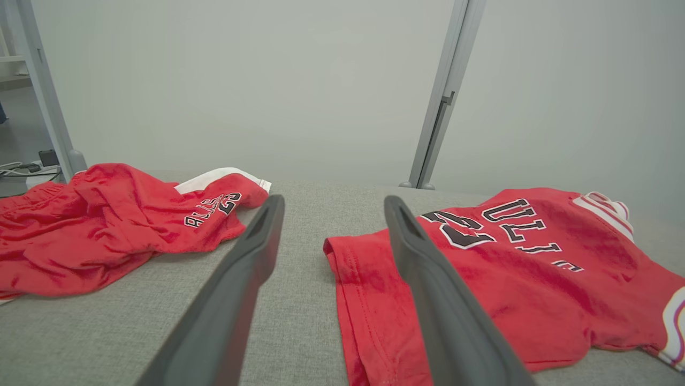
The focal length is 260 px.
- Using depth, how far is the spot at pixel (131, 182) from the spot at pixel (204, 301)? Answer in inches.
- It's about 13.4 inches.
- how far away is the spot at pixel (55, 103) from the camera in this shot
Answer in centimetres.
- It's 66.0 centimetres away.
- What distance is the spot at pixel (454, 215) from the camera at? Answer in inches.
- It's 13.4 inches away.
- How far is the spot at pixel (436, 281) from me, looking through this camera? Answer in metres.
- The spot at pixel (436, 281) sits about 0.069 metres away.
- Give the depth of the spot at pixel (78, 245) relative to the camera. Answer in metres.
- 0.226 metres, roughly.
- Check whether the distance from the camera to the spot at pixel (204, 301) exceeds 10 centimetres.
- no
